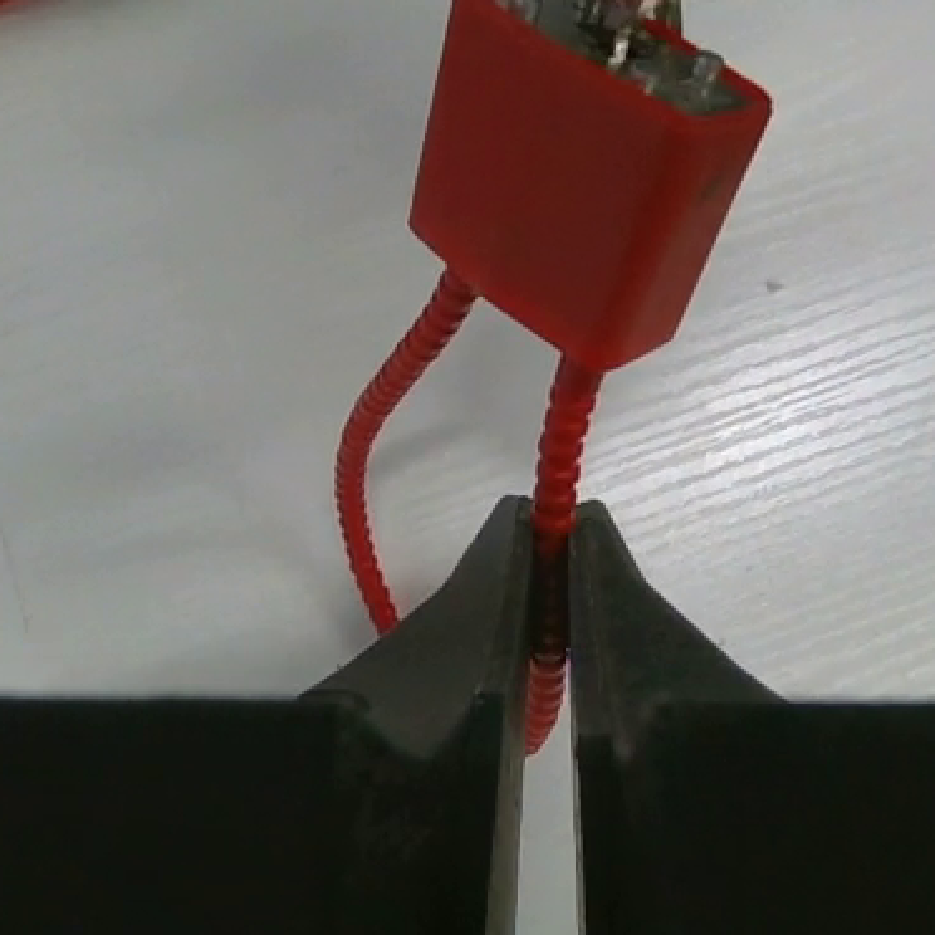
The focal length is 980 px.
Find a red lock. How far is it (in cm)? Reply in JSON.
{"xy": [579, 179], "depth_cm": 9.5}
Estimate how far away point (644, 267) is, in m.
0.10
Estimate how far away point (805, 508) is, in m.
0.21
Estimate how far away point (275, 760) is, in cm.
3.3
